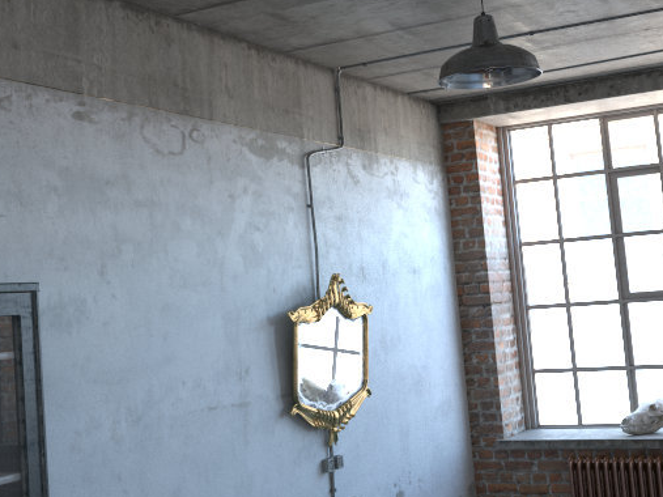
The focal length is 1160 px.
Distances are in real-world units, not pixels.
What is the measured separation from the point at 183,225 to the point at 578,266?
5.37 m

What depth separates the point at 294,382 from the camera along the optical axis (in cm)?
756

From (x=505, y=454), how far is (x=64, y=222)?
5.92 m

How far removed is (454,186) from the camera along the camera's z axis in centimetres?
1073

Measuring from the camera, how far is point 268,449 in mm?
7344

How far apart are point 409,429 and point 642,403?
7.42ft

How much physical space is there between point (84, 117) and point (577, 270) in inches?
248

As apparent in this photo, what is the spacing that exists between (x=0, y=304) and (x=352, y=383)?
431 cm

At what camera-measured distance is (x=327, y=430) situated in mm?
8099

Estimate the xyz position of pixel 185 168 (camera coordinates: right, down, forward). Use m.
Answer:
(-0.86, -0.47, 6.75)

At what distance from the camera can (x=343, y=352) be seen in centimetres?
826

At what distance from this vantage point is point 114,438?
19.4 feet

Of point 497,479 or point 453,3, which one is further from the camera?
point 497,479

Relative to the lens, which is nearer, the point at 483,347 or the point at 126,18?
the point at 126,18

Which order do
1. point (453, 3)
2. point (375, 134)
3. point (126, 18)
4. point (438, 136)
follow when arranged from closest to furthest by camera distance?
point (126, 18) < point (453, 3) < point (375, 134) < point (438, 136)

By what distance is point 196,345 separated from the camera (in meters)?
6.70

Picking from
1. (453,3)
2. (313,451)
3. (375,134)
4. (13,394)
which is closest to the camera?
(13,394)

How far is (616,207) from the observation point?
10864 millimetres

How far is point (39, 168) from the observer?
18.3ft

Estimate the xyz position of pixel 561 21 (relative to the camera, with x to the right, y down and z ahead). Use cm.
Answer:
(155, -153, 785)

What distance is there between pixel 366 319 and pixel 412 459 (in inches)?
57.5

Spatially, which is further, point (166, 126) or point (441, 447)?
point (441, 447)

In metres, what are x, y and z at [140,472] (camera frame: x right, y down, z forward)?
(-1.00, 1.17, 6.10)
